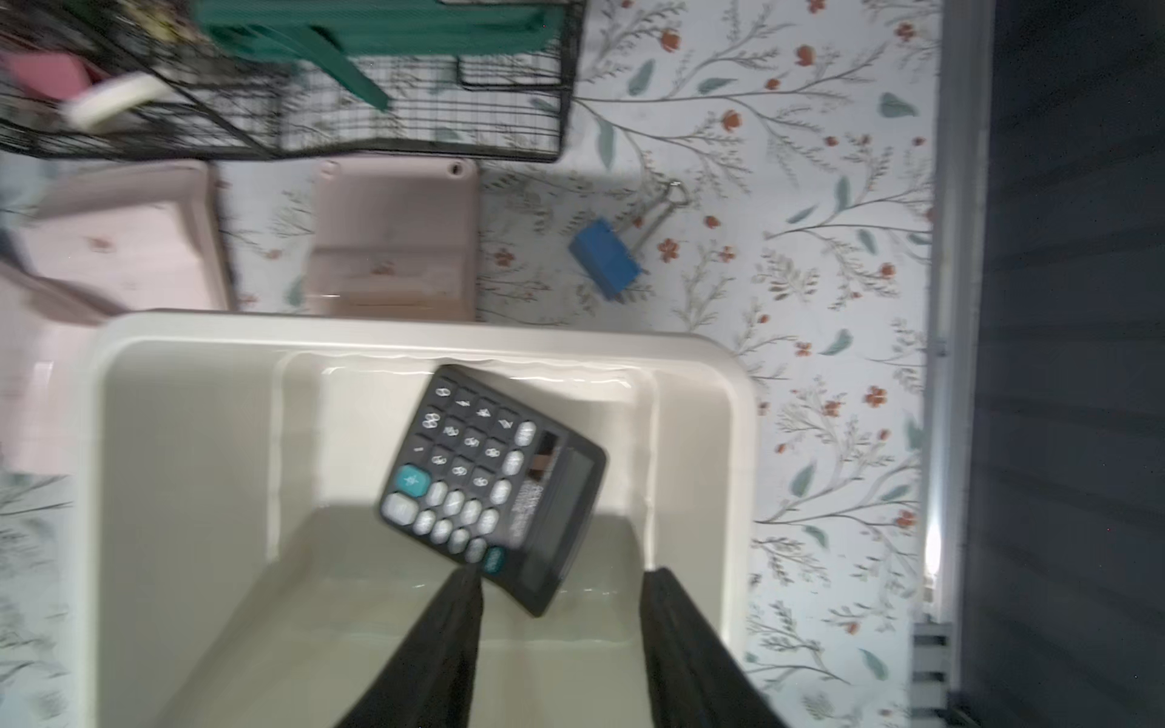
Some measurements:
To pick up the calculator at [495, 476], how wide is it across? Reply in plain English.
The true width of the calculator at [495, 476] is 143 millimeters.
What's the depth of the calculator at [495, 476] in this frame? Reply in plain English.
The depth at the calculator at [495, 476] is 291 millimeters.
